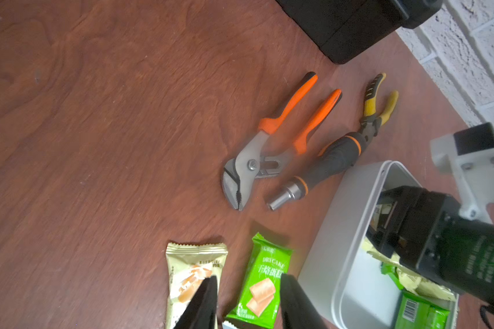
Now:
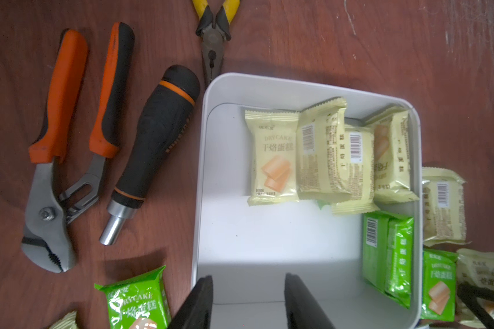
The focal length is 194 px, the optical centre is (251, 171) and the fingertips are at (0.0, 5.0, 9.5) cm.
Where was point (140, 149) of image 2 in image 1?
[325, 165]
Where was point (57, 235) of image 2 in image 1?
[248, 182]
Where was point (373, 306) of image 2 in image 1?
out of view
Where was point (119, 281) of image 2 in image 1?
[270, 242]
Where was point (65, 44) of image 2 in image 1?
[311, 80]
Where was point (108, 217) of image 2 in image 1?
[278, 191]
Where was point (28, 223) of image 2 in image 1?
[236, 162]
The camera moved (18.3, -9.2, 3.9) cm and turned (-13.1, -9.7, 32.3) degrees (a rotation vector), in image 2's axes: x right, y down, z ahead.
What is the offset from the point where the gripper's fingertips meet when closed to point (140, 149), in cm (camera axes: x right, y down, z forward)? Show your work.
Same point in image 1: (325, 165)
Lens distortion: small
With the camera's turn undone = (325, 165) rotated by (13.1, 9.7, -32.3) degrees = (339, 64)
Parallax in x = 339 − 140 = 199 px
Pixels from centre = 339 − 251 = 88 px
Depth = (focal length × move right − pixels from centre × move ahead) ÷ parallax = (194 × 18.3 − 88 × 3.9) ÷ 199 = (3550.2 − 343.2) ÷ 199 = 3207 ÷ 199 = 16.1 cm
Right of the camera = (x − centre x) × depth ÷ focal length = (140 − 251) × 16.1 ÷ 194 = -9.2 cm
Down from the camera = (y − centre y) × depth ÷ focal length = (149 − 171) × 16.1 ÷ 194 = -1.8 cm
Offset = (right, down, depth) − fingertips = (-9.2, -1.8, 16.1) − (0.0, 5.0, 9.5) = (-9.2, -6.8, 6.6) cm
Is that point where the fingertips would close? no
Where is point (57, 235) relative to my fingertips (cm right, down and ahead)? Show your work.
Same point in image 1: (248, 182)
Lens distortion: small
With the camera's turn undone = (248, 182) rotated by (13.1, 9.7, -32.3) degrees = (274, 130)
Parallax in x = 274 − 57 = 217 px
Pixels from centre = 274 − 251 = 23 px
Depth = (focal length × move right − pixels from centre × move ahead) ÷ parallax = (194 × 18.3 − 23 × 3.9) ÷ 217 = (3550.2 − 89.7) ÷ 217 = 3460.5 ÷ 217 = 15.9 cm
Right of the camera ≈ -15.9 cm
Down from the camera ≈ 4.9 cm
Offset = (right, down, depth) − fingertips = (-15.9, 4.9, 15.9) − (0.0, 5.0, 9.5) = (-15.9, -0.1, 6.4) cm
Is that point where the fingertips would close? no
